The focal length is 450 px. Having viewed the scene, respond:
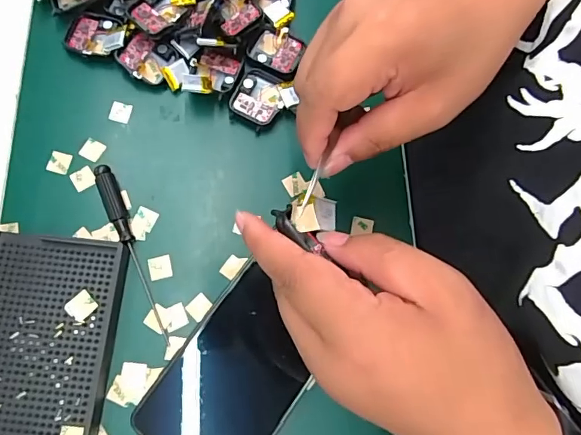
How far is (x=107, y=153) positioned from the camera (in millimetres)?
326

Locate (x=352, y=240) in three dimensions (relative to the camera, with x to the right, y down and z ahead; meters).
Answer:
(0.030, 0.010, 0.234)

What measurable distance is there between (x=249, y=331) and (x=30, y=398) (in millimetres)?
141

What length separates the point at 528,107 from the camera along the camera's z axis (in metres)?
0.26

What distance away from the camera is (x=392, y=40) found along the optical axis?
0.663 feet

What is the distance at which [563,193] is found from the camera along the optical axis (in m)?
0.24

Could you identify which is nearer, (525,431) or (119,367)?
(525,431)

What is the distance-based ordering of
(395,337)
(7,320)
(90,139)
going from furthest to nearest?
(90,139), (7,320), (395,337)

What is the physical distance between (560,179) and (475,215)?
58 millimetres

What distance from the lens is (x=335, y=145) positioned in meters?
0.24

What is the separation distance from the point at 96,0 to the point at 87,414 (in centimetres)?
30.2

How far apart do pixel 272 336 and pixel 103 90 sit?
226 mm

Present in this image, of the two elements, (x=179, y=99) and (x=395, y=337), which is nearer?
(x=395, y=337)

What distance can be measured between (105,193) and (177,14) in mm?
146

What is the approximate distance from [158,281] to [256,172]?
0.11m

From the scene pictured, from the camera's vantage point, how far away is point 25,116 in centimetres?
32.1

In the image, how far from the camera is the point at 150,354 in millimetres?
301

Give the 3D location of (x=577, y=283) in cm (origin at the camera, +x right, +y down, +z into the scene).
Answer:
(12.8, 2.8, 22.4)

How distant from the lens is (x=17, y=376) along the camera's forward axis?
27.5 cm

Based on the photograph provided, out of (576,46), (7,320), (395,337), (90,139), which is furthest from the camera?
(90,139)

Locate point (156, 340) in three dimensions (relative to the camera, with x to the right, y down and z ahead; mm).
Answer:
(-91, 81, 302)

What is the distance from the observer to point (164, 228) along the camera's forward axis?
0.32 metres

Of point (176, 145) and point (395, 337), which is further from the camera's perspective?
point (176, 145)
